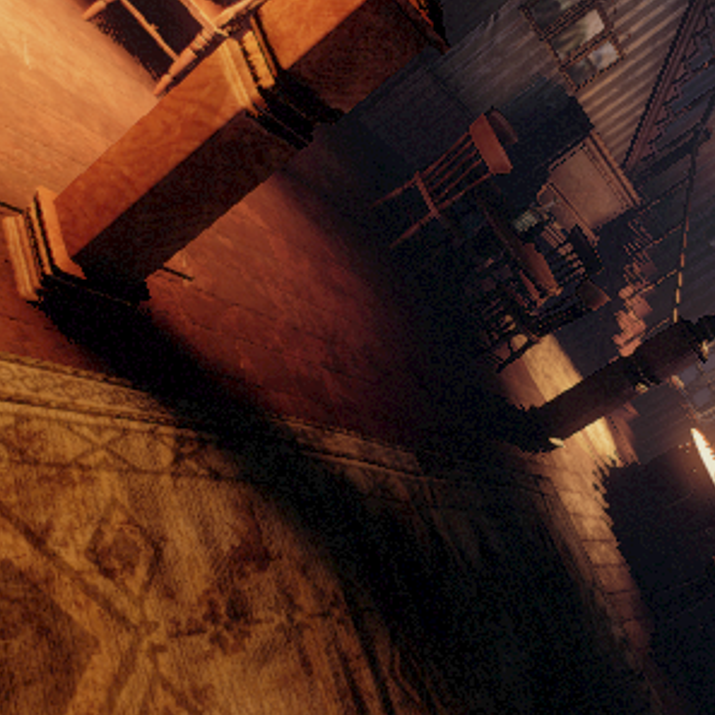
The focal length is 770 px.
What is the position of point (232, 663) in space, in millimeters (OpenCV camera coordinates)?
(-394, 1010, 2582)

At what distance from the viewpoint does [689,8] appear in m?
7.97

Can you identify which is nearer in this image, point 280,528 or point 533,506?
point 280,528

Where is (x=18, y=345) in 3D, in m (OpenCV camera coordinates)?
(-1.08, -0.03, 2.77)

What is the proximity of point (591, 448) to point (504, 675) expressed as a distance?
4.67 metres

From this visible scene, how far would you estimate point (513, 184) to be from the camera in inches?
346

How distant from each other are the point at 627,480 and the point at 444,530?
4975mm

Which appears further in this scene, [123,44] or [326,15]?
[123,44]

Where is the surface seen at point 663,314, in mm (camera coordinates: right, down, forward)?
(4622, -657, 11056)

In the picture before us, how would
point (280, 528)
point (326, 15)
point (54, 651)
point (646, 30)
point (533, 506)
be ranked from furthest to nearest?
point (646, 30) → point (533, 506) → point (280, 528) → point (326, 15) → point (54, 651)

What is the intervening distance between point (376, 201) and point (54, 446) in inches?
173

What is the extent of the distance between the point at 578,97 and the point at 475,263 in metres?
2.99

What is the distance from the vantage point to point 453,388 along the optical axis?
580 centimetres

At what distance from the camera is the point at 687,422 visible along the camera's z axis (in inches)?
411

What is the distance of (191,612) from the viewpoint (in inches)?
102

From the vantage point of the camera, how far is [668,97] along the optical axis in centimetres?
905

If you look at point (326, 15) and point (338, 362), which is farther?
point (338, 362)

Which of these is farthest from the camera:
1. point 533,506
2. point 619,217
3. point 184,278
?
point 619,217

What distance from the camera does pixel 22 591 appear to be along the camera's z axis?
87.1 inches

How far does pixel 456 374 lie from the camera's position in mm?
6031

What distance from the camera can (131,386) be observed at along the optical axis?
3.03m

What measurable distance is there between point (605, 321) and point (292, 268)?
21.7ft

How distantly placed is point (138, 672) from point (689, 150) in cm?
1005
